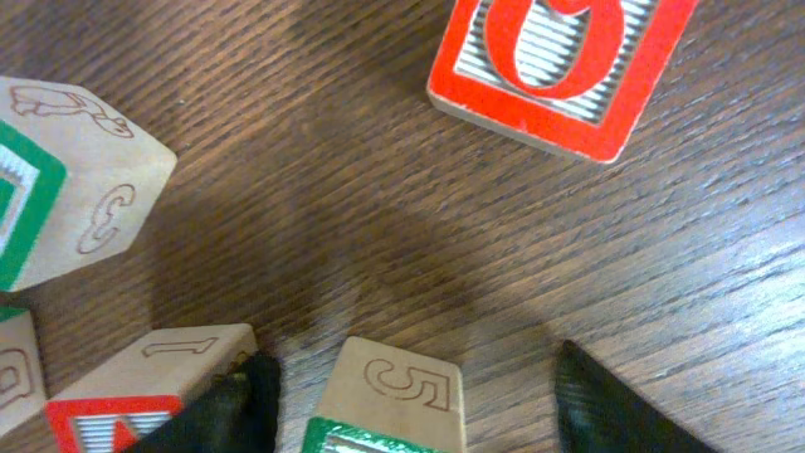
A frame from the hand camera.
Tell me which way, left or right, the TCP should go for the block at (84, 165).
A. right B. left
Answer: B.
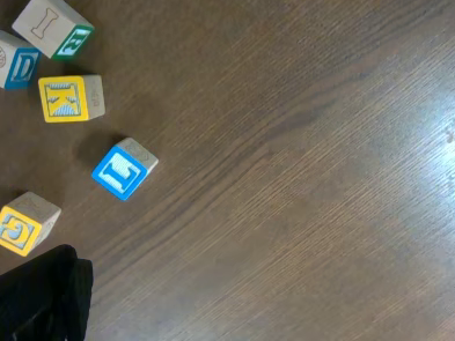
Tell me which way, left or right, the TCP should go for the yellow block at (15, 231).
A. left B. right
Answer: A.
